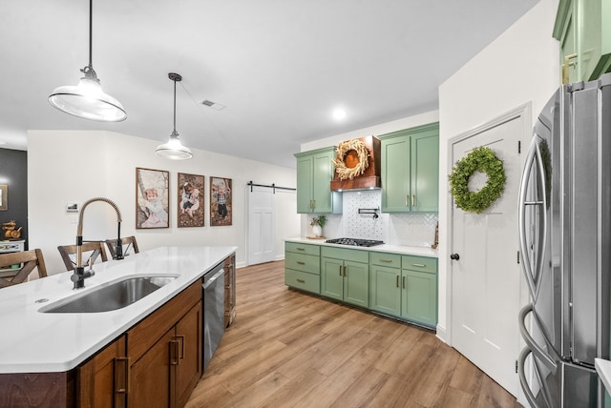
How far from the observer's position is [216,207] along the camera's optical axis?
539 centimetres

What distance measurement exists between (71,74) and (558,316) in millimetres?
3884

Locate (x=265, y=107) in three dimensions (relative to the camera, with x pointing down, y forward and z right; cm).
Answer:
(-123, 308, -50)

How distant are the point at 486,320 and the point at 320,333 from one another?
158 centimetres

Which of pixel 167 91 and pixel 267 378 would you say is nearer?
pixel 267 378

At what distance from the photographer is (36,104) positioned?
2986 millimetres

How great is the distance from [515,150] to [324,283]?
9.15 ft

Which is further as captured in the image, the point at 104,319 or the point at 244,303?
the point at 244,303

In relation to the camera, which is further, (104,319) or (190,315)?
(190,315)

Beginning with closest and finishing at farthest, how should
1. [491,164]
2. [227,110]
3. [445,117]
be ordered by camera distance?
1. [491,164]
2. [445,117]
3. [227,110]

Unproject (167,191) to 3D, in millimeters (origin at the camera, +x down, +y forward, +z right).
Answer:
(-248, 4660, -2650)

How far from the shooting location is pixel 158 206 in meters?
4.54

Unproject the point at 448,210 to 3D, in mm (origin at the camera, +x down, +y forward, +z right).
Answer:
(62, 2434, 1432)

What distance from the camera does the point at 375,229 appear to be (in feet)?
12.2

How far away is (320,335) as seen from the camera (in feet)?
8.75

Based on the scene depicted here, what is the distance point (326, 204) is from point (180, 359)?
2.91 m

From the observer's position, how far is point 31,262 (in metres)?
1.69

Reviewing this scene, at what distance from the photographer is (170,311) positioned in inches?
55.0

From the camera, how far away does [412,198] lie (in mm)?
3100

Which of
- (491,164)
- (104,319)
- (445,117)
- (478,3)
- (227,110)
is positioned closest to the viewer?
(104,319)

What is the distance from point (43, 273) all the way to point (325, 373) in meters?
2.27

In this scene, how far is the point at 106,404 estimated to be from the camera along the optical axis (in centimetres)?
92

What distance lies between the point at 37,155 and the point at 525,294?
633cm
